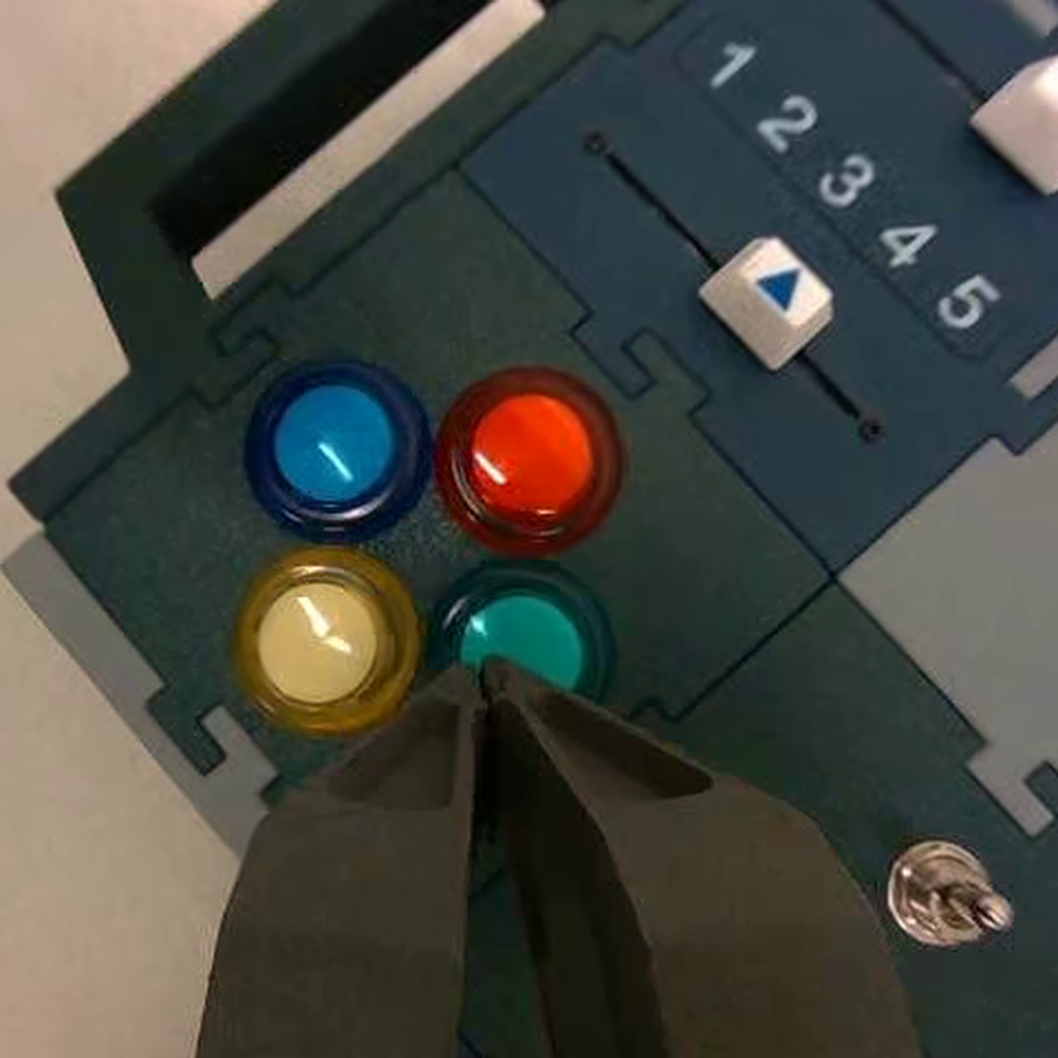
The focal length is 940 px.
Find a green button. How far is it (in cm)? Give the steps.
Position in the image: (519, 629)
Edge pixels: (468, 621), (585, 650)
Size in the image = sqrt((585 - 468)^2 + (650 - 621)^2) = 121 px
Physical size ≈ 2.0 cm
Depth = focal length * physical size / size in the image = 940 * 2.0 / 121 = 15.5 cm
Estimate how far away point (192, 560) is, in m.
0.166
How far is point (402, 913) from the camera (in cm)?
7.0
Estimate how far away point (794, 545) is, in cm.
16.2
